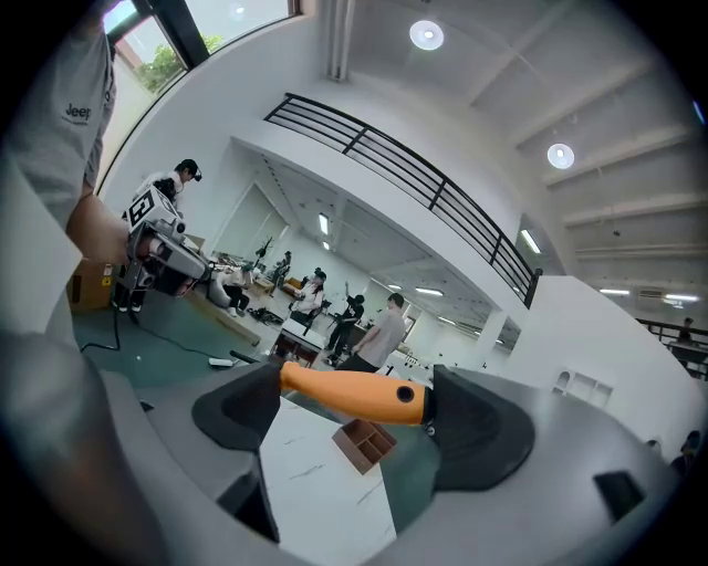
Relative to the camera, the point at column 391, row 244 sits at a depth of 3.5 m.
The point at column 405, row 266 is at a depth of 4.0 m.
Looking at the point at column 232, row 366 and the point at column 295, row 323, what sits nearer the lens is the point at column 232, row 366.
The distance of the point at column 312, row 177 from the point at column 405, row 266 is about 2.9 m.
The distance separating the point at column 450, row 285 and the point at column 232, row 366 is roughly 4.3 m.
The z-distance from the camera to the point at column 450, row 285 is 3.7 m.
